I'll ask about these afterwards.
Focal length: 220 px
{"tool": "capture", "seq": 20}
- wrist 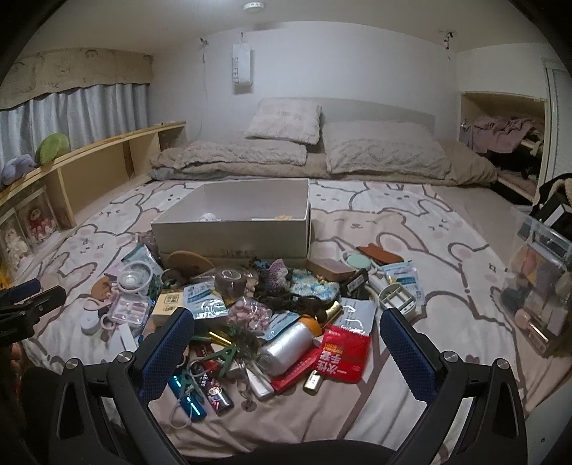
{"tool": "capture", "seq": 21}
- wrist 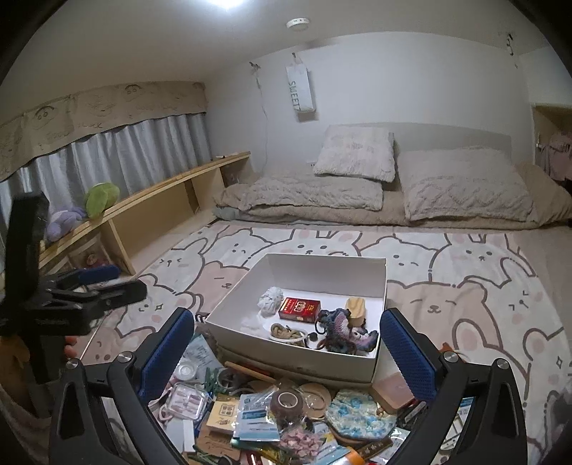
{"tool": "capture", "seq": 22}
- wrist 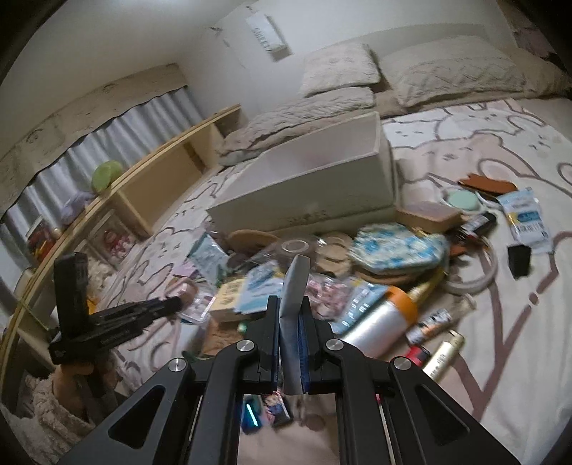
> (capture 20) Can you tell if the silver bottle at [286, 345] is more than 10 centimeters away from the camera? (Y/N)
Y
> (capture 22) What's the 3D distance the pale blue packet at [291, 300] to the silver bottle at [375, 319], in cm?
10.2 centimeters
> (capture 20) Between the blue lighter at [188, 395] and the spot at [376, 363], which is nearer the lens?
the blue lighter at [188, 395]
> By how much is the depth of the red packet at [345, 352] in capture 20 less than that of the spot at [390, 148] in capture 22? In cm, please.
9.5 centimeters
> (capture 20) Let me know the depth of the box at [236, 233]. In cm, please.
36.6 centimeters
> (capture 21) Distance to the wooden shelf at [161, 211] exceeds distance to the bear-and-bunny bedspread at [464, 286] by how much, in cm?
65.2 centimeters
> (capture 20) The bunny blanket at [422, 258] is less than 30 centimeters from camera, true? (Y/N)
N
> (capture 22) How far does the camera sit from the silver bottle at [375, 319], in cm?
16.7 centimeters
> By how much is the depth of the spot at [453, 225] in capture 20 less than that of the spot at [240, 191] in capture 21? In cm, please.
58.0 centimeters
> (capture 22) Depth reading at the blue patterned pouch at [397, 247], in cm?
20.8 centimeters
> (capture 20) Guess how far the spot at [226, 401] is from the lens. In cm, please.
20.7 centimeters
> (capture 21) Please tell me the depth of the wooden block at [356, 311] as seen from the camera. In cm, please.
43.7 centimeters
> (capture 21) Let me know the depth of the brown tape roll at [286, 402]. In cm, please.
26.6 centimeters
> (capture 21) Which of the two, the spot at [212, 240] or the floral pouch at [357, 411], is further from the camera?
the spot at [212, 240]
